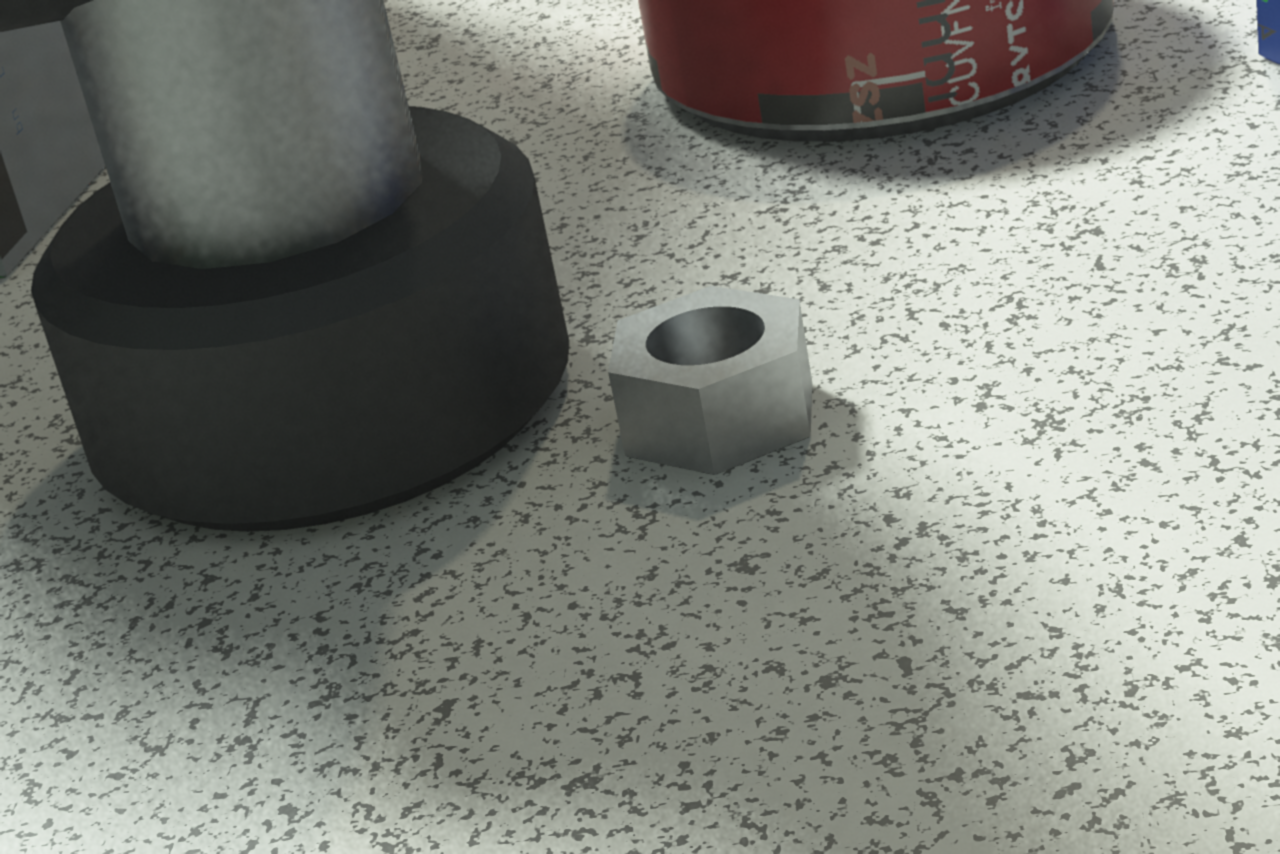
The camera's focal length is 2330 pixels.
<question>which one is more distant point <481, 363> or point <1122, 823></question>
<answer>point <481, 363></answer>
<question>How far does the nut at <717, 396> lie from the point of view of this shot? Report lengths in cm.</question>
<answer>30.7 centimeters</answer>
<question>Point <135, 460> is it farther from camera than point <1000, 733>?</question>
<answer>yes</answer>
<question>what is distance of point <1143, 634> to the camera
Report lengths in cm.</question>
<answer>26.6 centimeters</answer>
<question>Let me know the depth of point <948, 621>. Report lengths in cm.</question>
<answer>27.5 centimeters</answer>
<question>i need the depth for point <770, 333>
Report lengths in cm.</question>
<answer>31.6 centimeters</answer>
